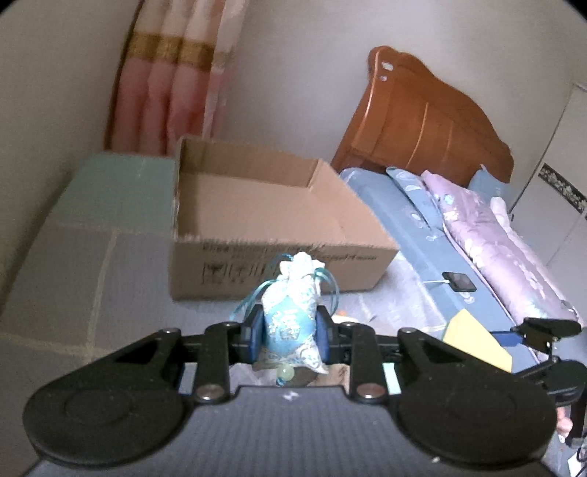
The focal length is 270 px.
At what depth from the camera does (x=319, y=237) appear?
0.379m

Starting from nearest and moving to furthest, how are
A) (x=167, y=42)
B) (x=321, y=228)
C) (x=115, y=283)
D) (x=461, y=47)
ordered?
1. (x=115, y=283)
2. (x=321, y=228)
3. (x=167, y=42)
4. (x=461, y=47)

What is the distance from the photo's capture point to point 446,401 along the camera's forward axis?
0.163 ft

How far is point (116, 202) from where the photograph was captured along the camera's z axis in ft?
1.004

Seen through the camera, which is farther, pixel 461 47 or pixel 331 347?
pixel 461 47

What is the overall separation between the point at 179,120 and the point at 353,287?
0.611 metres

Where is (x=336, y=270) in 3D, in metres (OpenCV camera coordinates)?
(0.049, 0.025, 0.292)

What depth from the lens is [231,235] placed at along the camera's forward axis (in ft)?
1.047

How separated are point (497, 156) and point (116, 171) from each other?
7.259ft

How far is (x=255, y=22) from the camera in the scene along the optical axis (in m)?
0.787

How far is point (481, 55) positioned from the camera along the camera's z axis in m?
1.063

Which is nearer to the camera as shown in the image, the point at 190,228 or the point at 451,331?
the point at 451,331

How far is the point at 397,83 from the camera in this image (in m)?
1.018

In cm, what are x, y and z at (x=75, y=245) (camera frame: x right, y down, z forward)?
(-23.6, -0.2, 23.1)

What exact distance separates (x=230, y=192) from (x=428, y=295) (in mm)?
359

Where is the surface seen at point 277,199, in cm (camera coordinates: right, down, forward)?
(-2.1, -7.6, 43.5)

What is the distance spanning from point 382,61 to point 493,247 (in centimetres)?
90.9

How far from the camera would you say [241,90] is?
3.190ft

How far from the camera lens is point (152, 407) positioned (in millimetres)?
49

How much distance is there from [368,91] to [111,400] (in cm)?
126.6

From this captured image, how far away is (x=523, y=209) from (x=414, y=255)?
8.699 feet

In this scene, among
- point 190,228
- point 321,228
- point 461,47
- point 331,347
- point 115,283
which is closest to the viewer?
point 331,347

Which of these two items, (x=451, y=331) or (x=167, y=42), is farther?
(x=167, y=42)
